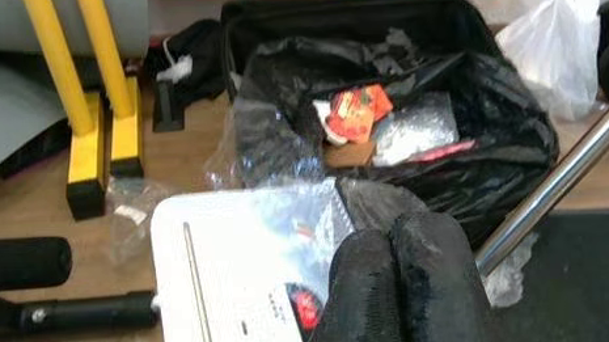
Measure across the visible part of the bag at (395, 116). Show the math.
Real size ≈ 50.1 cm
Endpoints: (231, 123), (541, 111)
Size in pixels = √((541 − 231)² + (123 − 111)²) = 310 px
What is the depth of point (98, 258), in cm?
86.9
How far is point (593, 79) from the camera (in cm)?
122.9
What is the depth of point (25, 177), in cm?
99.7
